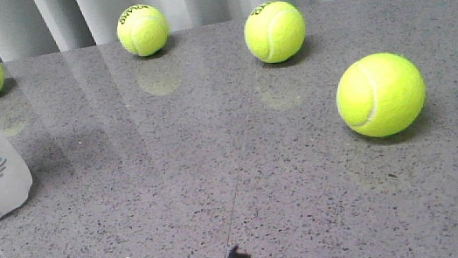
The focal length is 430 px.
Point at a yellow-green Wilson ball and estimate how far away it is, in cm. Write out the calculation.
Position in the image: (142, 25)
Opposite edges: (117, 30), (168, 30)
Span in pixels = 168 − 117 = 51 px
Real span ≈ 6.7 cm
Distance = focal length × real span / span in pixels = 430 × 6.7 / 51 = 56.5 cm
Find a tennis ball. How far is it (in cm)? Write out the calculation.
Position in the image: (380, 89)
Opposite edges: (362, 59), (399, 132)
Span in pixels = √((399 − 362)² + (132 − 59)²) = 82 px
Real span ≈ 6.4 cm
Distance = focal length × real span / span in pixels = 430 × 6.4 / 82 = 33.6 cm
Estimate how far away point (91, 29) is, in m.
0.677
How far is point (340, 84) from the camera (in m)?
0.358
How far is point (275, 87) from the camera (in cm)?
46.2
